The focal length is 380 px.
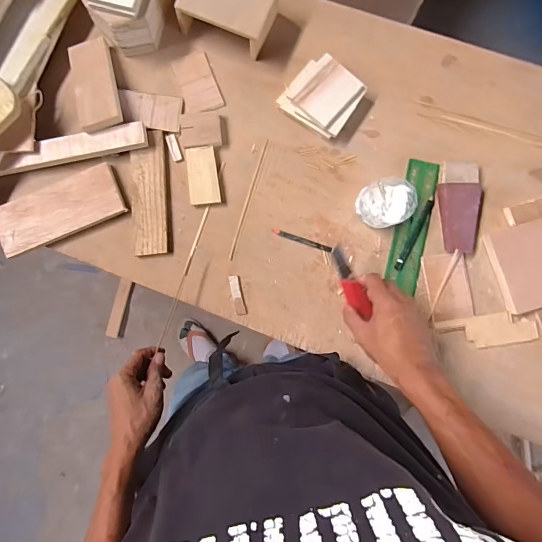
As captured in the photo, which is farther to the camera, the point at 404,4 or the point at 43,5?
the point at 404,4

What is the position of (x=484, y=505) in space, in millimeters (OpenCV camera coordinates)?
(194, 216, 400)

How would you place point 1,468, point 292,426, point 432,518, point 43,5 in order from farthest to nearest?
point 1,468
point 43,5
point 292,426
point 432,518

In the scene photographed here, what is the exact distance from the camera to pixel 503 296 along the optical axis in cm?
59.1

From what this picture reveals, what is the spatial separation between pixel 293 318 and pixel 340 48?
1.397ft

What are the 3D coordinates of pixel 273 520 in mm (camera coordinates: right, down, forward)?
(-1, 158, 259)

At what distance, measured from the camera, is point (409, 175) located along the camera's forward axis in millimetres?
595

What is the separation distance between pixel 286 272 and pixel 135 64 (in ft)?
1.342

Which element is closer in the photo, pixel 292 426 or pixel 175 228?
pixel 292 426

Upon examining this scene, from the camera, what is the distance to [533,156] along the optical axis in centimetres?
60.7

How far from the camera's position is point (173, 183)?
0.576 m

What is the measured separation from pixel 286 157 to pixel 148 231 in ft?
0.789

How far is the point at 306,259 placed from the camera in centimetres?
58.3

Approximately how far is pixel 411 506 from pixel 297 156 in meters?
0.461

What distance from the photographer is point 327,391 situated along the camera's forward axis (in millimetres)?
405

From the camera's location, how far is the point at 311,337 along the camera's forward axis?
0.582 metres

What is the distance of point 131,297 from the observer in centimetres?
132.6

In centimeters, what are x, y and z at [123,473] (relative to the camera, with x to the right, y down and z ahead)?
(-16.8, 22.4, 43.0)

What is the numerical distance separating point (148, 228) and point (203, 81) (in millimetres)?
248

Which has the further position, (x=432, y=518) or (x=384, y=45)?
(x=384, y=45)

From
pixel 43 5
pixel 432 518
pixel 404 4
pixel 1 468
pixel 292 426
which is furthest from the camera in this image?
pixel 1 468

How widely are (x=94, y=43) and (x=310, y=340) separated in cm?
57.0

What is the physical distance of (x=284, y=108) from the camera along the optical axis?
574mm
